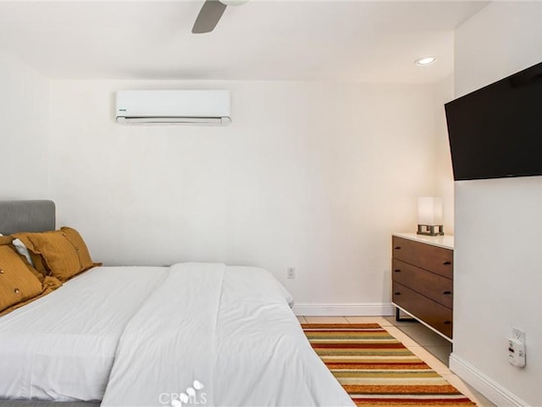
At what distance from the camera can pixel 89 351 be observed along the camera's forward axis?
4.59 ft

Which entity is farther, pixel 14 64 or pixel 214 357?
pixel 14 64

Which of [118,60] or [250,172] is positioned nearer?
[118,60]

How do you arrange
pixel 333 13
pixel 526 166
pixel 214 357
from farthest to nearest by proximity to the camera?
pixel 333 13 → pixel 526 166 → pixel 214 357

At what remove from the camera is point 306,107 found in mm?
3348

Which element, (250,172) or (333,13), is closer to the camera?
(333,13)

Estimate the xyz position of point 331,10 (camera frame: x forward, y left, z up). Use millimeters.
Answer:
(2063, -383, 1238)

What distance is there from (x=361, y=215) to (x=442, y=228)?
2.50 feet

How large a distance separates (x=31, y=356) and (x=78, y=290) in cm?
75

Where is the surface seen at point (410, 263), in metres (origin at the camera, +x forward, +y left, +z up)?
(2.99, -1.28, -0.56)

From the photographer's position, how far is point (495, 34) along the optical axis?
6.47 feet

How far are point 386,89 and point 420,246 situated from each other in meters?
1.68

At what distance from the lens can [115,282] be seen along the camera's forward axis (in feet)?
7.51

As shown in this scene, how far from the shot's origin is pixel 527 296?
1.75 m

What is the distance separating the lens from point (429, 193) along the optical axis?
3.42 m

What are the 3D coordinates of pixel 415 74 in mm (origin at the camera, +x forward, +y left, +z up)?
(3187, -1423, 1268)

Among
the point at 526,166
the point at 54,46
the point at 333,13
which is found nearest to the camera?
the point at 526,166

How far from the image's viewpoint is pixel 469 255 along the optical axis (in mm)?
2171

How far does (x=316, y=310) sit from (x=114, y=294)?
2.07m

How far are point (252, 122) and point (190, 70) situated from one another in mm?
776

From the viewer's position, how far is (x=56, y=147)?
3.21 meters

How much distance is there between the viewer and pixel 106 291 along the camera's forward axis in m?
2.08

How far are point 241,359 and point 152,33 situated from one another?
2265 mm
